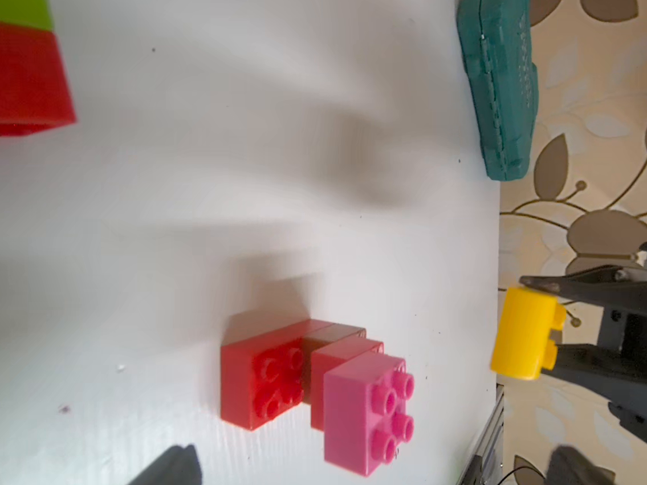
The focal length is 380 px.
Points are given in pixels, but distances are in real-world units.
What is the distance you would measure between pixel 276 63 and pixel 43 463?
0.174 meters

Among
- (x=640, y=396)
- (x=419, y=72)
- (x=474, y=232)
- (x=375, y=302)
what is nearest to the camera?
(x=640, y=396)

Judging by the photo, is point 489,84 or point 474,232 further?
point 474,232

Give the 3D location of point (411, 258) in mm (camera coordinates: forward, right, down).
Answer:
(336, 81, 14)

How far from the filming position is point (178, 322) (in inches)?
6.30

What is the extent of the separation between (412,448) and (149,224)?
316 millimetres

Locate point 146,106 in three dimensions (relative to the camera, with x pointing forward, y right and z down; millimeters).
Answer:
(147, -62, -45)

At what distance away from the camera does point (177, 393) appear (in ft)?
0.526

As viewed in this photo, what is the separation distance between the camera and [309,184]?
0.724ft

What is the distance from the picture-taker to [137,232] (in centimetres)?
14.6

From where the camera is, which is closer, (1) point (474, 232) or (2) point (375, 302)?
(2) point (375, 302)

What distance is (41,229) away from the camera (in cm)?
12.5

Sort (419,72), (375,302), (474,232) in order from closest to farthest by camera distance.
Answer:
(375,302), (419,72), (474,232)

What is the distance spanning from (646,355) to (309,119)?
8.94 inches

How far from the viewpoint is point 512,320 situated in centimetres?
14.3

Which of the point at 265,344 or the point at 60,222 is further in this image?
the point at 265,344

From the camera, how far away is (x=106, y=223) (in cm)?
13.8

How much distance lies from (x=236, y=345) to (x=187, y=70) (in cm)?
11.0

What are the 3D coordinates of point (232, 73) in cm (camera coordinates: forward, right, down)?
(17.6, -3.8, -7.0)

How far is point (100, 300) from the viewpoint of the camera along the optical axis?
137mm

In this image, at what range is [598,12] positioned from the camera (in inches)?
23.26

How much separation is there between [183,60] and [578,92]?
702 mm

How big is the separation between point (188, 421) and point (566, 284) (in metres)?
0.182
